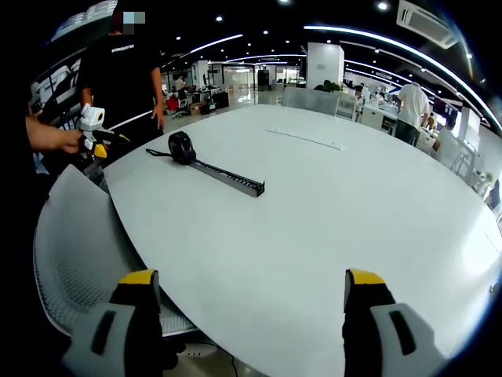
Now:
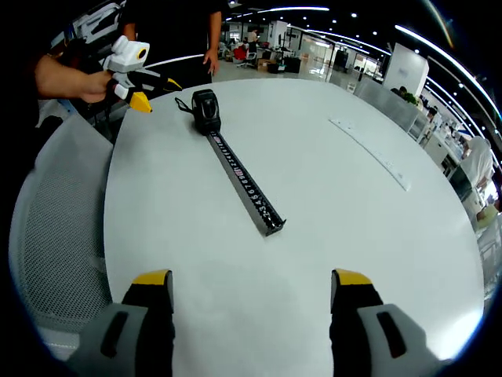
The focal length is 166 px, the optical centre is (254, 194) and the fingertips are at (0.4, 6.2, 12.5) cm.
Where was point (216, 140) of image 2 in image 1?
[198, 164]
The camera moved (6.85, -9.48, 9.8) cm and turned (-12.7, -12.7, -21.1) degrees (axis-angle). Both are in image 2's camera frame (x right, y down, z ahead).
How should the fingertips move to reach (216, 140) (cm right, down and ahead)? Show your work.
Same point in image 1: (198, 164)
Lens distortion: small
Corrected for the turn = (198, 164) rotated by (12.7, 12.7, 21.1) degrees = (255, 114)
Parallax in x = 255 - 216 = 39 px
Pixels from centre = 255 - 254 = 1 px
Depth = (focal length × move right - pixels from centre × move ahead) / parallax = (166 × 6.85 - 1 × 9.8) / 39 = (1137.1 - 9.8) / 39 = 1127.3 / 39 = 28.9 cm
Right of the camera ≈ -6.9 cm
Down from the camera ≈ -10.0 cm
From the fingertips = (right, down, depth) - fingertips = (-6.9, -10.0, 28.9) - (0.4, 6.2, 12.5) = (-7.3, -16.2, 16.4) cm
Would the fingertips close on that exact spot? no
